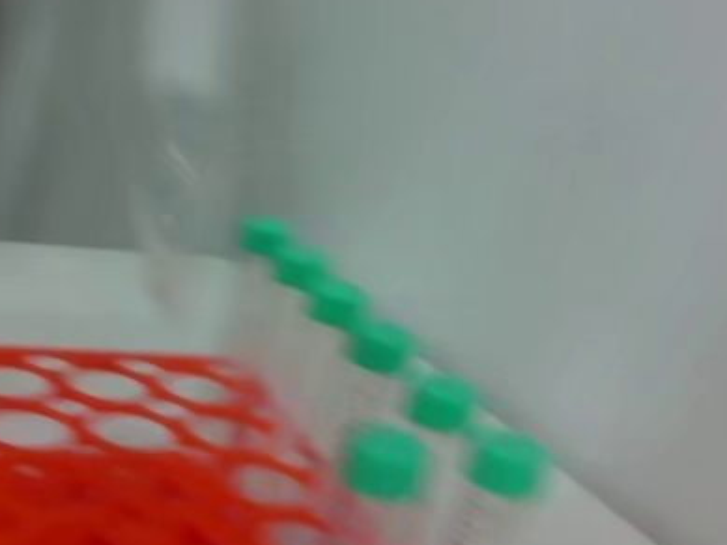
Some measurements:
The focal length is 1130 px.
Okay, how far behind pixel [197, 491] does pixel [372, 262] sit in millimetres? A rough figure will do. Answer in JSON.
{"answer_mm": 389}
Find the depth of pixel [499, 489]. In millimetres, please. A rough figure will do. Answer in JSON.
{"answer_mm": 293}
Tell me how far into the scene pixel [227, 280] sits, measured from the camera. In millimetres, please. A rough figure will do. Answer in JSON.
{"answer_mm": 738}
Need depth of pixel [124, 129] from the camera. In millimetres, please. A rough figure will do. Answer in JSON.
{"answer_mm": 1135}
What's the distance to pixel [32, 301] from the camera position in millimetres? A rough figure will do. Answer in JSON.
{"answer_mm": 616}
